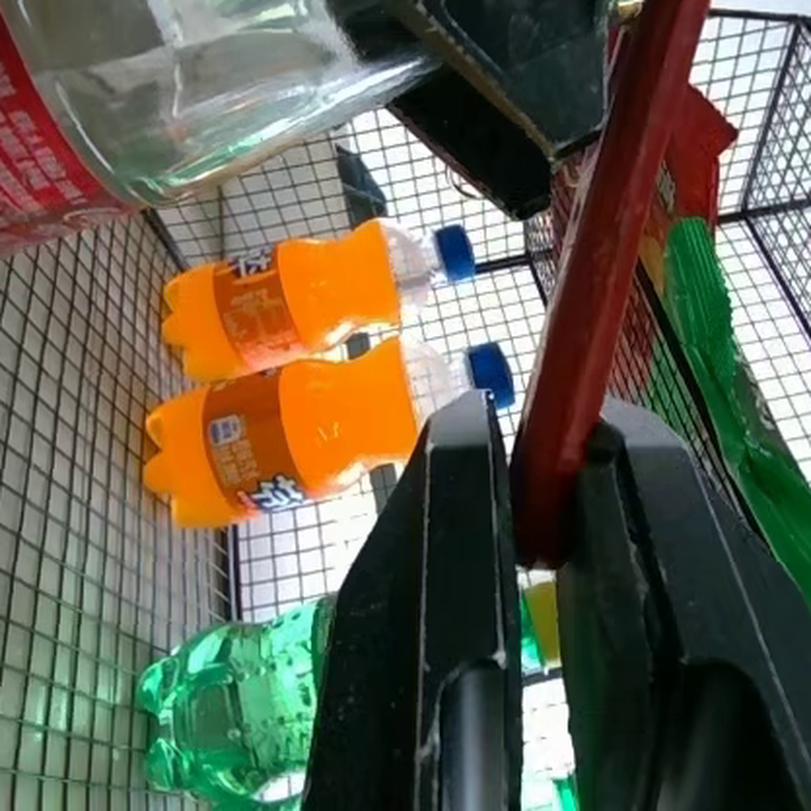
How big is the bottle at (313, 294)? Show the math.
Real span ≈ 16.4 cm
Opposite edges: (166, 338), (472, 247)
Span in the image = √((472 − 166)² + (338 − 247)²) = 319 px
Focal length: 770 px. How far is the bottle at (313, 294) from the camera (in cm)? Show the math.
Depth = focal length × real span / span in the image = 770 × 16.4 / 319 = 39.6 cm
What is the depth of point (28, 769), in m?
0.207
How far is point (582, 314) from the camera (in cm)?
8.0
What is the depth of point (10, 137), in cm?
8.8
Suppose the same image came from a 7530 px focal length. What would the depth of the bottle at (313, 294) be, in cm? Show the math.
Depth = focal length × real span / span in the image = 7530 × 16.4 / 319 = 387.1 cm
